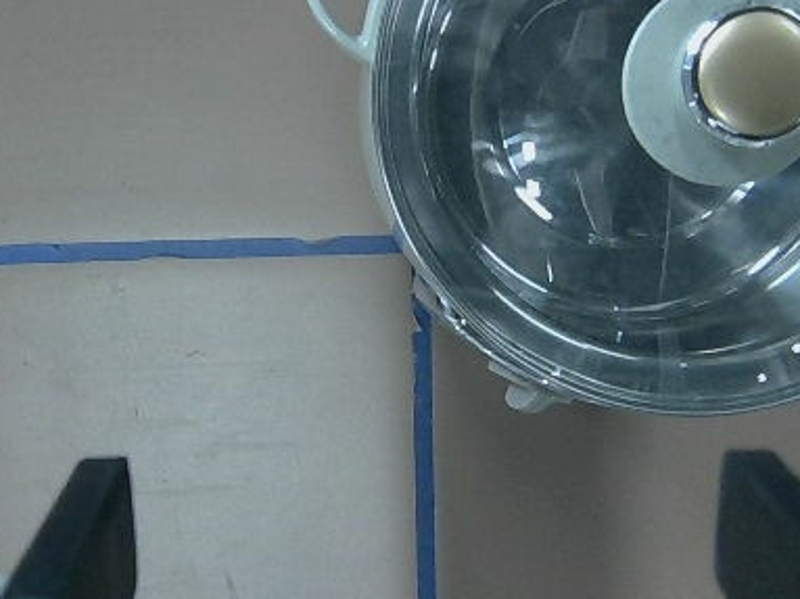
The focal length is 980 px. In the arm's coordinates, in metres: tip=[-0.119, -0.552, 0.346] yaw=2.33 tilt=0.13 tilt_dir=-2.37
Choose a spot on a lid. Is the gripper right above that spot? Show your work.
Lid: pixel (692, 61)
Where the gripper would land: (393, 272)
Error right in the picture ≈ 0.091 m
Error up in the picture ≈ 0.082 m
Picture right, in the arm's axes = (cos(yaw), sin(yaw)) = (cos(2.33), sin(2.33)) = (-0.688, 0.725)
Picture up, in the arm's axes = (-sin(yaw), cos(yaw)) = (-0.725, -0.688)
Move = error right × picture right + error up × picture up = 0.091 × (-0.688, 0.725) + 0.082 × (-0.725, -0.688) = (-0.122, 0.010) m
Goal = tip + move = (-0.119, -0.552) + (-0.122, 0.010) = (-0.241, -0.542) m
Length of the move = √((-0.122)² + 0.010²) = 0.122 m
Lined up (within 0.02 m)? 0.122 ≥ 0.02, so no
